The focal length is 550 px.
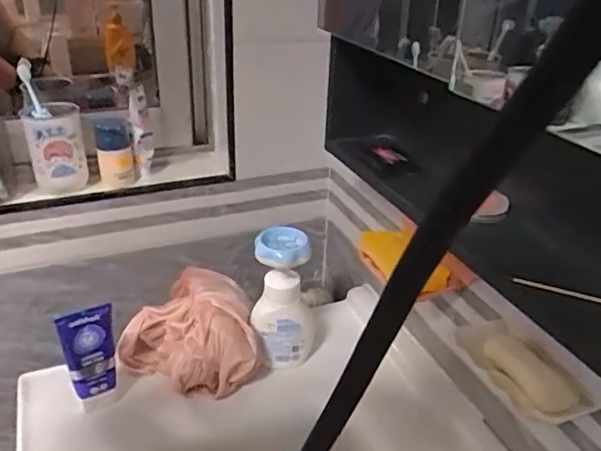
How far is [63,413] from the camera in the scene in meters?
0.656

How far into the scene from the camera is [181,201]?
867 millimetres

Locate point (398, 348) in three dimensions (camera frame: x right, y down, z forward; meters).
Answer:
(0.136, 0.170, 0.767)

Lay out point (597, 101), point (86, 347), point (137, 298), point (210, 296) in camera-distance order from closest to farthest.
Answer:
point (86, 347), point (210, 296), point (137, 298), point (597, 101)

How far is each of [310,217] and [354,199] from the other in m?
0.121

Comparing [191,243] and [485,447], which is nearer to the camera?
[485,447]

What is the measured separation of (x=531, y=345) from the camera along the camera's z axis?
0.532 meters

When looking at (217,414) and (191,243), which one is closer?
(217,414)

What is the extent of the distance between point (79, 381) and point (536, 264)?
506 mm

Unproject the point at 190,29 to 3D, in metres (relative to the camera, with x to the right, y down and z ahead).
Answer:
(-0.170, -0.303, 0.857)

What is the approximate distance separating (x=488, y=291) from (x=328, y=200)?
0.413 m

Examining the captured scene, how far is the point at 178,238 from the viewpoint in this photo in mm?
906

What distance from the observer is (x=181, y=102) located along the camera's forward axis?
95.4 centimetres

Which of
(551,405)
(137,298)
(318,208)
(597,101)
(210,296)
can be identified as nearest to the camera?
(551,405)

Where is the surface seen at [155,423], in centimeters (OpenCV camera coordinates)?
(-16.8, 22.9, 64.2)

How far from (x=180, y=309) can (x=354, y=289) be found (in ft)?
0.961

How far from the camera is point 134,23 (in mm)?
2533

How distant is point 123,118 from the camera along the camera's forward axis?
32.89 inches

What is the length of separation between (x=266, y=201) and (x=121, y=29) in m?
1.539

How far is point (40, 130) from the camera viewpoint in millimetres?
749

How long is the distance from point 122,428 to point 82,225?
0.321 m

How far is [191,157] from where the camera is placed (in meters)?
0.930

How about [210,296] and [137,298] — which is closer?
[210,296]
